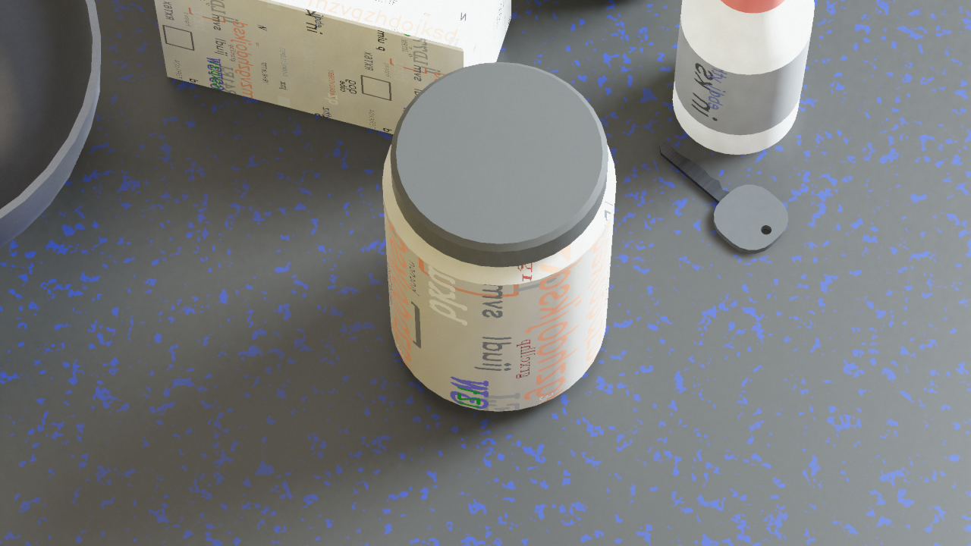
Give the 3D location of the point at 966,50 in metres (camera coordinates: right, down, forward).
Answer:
(0.186, -0.086, 1.251)

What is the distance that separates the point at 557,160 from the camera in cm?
108.4

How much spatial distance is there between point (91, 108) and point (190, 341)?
0.097 meters

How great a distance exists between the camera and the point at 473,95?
3.594 feet

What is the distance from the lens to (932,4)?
1.260 m

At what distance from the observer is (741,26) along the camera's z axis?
116.1cm

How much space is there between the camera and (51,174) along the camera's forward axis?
114.1cm

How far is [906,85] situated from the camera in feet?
4.080

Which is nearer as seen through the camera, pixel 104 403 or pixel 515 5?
pixel 104 403

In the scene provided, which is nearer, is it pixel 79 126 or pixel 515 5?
pixel 79 126

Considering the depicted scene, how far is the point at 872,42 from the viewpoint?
1.252 metres

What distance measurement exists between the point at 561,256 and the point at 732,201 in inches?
5.83

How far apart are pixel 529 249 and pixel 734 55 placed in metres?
0.141

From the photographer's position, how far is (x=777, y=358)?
119.0 cm

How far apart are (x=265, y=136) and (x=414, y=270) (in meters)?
0.153

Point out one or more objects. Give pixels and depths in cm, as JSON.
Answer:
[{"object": "key", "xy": [736, 207], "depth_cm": 121.6}]

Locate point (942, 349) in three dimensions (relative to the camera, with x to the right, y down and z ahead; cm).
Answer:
(16.8, 2.8, 119.1)
